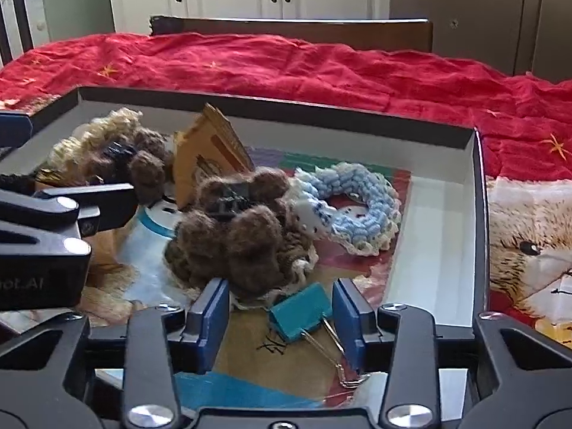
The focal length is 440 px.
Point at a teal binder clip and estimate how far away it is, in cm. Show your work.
Pixel: (300, 313)
Opposite edges: (291, 295), (311, 330)
Size in the image = √((311 − 291)² + (330 − 295)²) = 40 px
Real size ≈ 1.7 cm
Depth = focal length × real size / size in the image = 440 × 1.7 / 40 = 18.7 cm
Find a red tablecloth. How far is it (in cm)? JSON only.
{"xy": [344, 74], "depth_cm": 42.9}
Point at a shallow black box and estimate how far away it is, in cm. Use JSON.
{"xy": [478, 222], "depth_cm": 19.7}
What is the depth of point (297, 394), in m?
0.16
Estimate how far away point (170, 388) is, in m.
0.06
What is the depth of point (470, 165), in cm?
25.0
